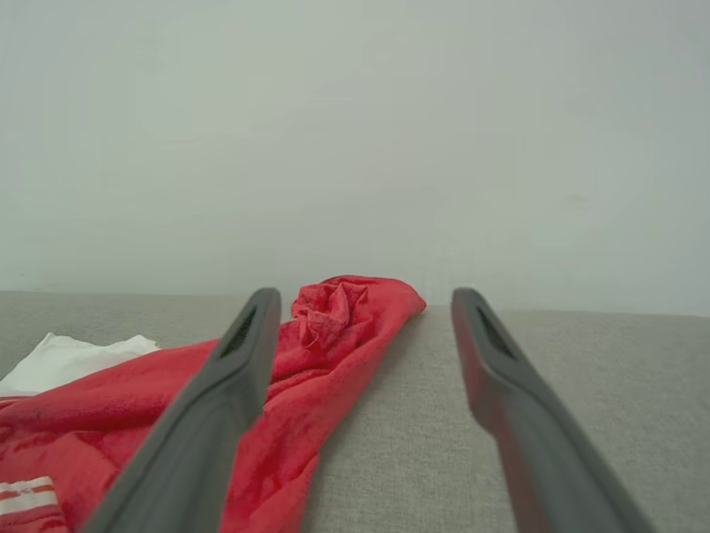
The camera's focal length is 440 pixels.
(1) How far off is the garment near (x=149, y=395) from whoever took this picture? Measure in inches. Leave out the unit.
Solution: 10.9
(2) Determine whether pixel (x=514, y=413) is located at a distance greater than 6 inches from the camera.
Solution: No
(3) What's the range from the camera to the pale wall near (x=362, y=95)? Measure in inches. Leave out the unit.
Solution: 20.8
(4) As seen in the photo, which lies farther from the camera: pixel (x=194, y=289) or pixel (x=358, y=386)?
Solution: pixel (x=194, y=289)
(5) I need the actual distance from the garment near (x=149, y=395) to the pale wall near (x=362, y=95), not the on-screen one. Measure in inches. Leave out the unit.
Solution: 16.2
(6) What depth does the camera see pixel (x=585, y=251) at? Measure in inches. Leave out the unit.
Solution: 21.6
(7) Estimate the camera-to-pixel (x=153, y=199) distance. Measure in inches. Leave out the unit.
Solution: 25.4
